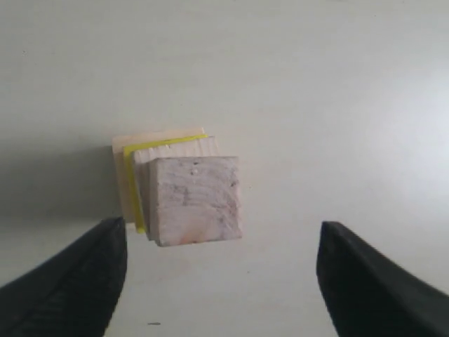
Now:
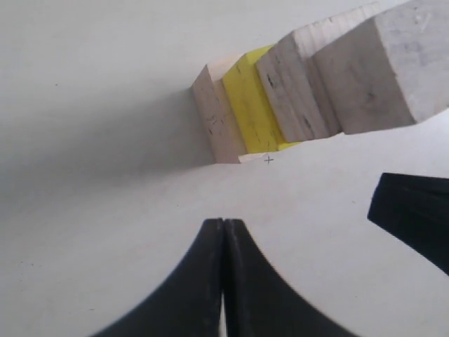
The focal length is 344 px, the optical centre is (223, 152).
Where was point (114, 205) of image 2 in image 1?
[13, 243]
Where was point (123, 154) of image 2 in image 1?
[33, 197]
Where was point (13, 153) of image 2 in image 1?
out of view
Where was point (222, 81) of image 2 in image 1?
[122, 154]
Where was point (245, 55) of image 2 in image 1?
[123, 148]
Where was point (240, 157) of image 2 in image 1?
[125, 224]
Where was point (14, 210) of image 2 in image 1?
out of view
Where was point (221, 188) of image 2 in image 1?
hidden
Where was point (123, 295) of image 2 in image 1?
out of view
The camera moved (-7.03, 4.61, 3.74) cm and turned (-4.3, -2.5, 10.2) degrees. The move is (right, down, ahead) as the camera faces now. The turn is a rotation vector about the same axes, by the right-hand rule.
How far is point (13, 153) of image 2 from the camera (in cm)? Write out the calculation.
In image 1: out of view, so can't triangulate
Depth by eye ≈ 28.9 cm
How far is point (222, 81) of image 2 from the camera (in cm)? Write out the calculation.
In image 1: (122, 154)
Lens distortion: small
Corrected for the turn = (122, 154) rotated by (4.3, 2.5, -10.2) degrees = (138, 145)
Shift in x = 138 − 222 = -84 px
Pixels from centre = 138 − 223 = -85 px
Depth = (focal length × move right − pixels from centre × move ahead) / shift = (344 × (-7.03) − (-85) × 3.74) / (-84) = (-2418.32 − (-317.9)) / (-84) = -2100.42 / (-84) = 25.0 cm
